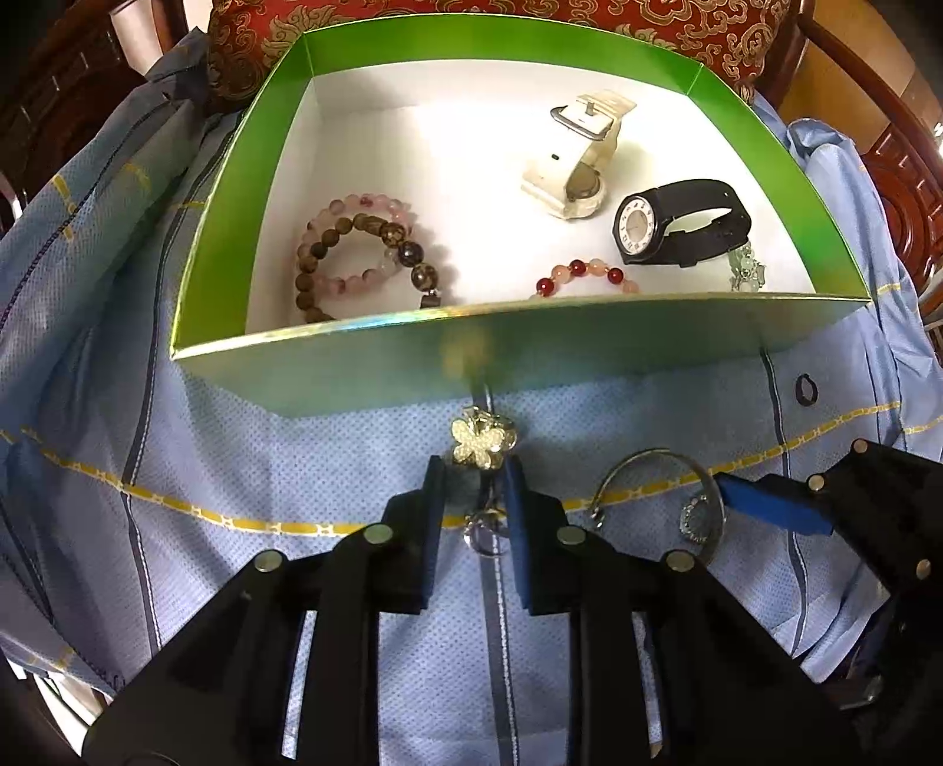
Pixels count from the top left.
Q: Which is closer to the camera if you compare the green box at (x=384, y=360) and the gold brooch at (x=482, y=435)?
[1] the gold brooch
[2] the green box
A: 2
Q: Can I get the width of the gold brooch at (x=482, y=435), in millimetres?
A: 22 millimetres.
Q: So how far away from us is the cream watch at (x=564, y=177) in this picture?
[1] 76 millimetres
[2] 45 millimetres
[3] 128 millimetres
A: 3
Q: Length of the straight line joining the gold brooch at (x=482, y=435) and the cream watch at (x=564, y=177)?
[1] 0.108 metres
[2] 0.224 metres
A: 1
